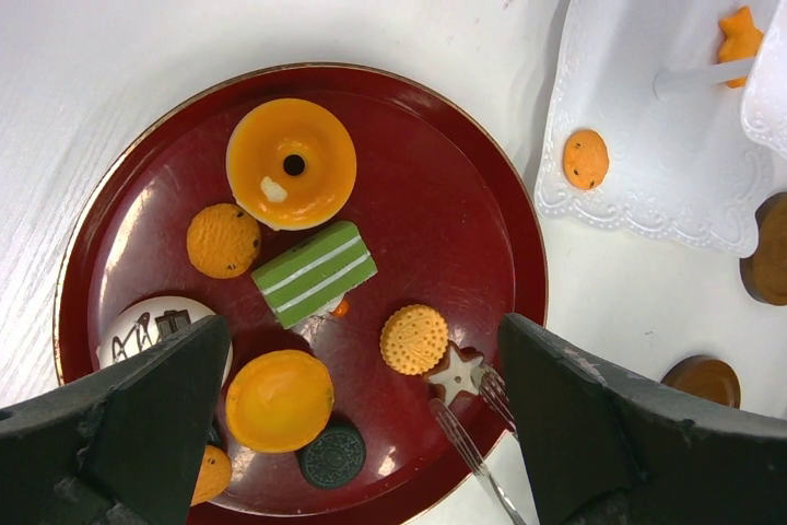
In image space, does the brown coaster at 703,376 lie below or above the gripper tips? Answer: below
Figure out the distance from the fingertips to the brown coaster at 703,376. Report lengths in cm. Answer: 42.4
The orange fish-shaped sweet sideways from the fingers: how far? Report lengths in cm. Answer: 30.1 right
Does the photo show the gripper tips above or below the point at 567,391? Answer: above
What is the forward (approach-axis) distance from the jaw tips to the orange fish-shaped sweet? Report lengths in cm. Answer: 29.5
